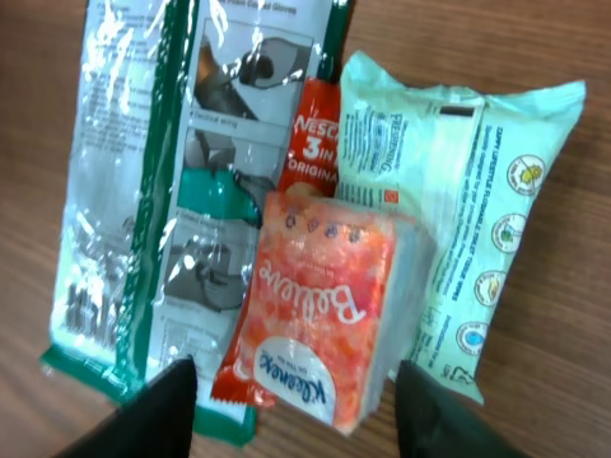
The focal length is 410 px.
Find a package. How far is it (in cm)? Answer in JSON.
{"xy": [343, 267], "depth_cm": 13.3}
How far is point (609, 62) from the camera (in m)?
0.147
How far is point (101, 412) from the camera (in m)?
0.262
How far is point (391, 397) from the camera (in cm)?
19.3
